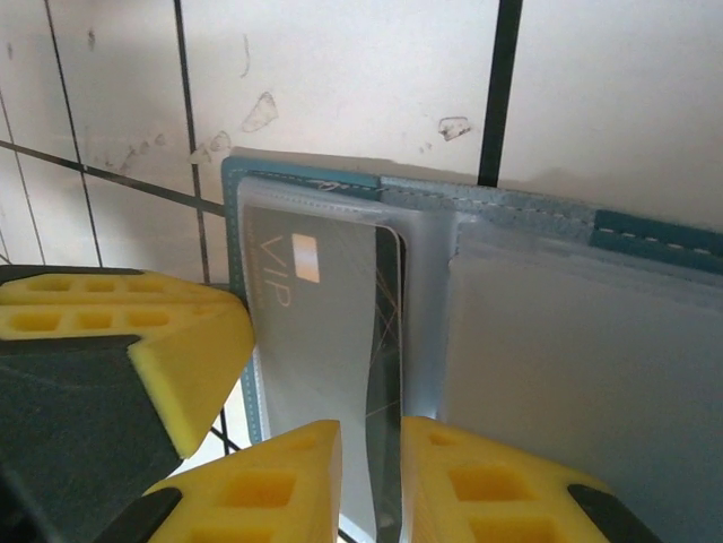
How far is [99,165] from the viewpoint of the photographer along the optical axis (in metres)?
0.192

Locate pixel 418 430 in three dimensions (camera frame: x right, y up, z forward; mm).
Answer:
(10, -28, 81)

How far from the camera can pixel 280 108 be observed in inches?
4.36

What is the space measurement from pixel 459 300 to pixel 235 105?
0.276ft

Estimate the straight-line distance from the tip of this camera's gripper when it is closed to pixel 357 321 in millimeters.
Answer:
25

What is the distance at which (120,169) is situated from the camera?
0.180 m

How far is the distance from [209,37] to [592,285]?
115mm

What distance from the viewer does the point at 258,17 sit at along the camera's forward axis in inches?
4.23

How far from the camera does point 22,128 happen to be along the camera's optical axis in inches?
9.68

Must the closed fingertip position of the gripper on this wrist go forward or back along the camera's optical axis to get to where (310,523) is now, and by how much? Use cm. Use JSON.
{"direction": "back", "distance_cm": 3.7}

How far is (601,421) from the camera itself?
2.65 inches

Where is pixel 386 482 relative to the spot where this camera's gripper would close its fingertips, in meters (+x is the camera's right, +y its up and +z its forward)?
(0.004, -0.016, 0.015)

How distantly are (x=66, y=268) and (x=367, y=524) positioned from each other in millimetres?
115

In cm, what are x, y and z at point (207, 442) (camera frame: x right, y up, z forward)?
(-7.0, -7.5, 20.1)

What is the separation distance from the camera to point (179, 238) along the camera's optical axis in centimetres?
16.3

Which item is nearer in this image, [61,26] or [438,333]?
[438,333]

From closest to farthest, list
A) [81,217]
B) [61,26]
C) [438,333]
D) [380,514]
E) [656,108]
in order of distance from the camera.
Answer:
[656,108] < [438,333] < [380,514] < [61,26] < [81,217]

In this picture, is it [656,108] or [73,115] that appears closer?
[656,108]

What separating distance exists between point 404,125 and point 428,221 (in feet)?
0.072

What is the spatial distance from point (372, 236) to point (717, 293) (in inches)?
2.18

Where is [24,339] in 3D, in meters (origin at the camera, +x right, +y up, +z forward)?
(-0.071, -0.013, 0.093)

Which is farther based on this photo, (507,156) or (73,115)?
(73,115)

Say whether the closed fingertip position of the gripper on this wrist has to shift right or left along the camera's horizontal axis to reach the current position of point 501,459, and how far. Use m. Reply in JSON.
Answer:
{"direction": "right", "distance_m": 0.020}

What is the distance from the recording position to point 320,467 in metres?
0.069

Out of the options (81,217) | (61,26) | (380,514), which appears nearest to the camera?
(380,514)

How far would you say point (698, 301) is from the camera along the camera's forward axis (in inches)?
2.38

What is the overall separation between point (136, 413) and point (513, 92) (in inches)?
4.08
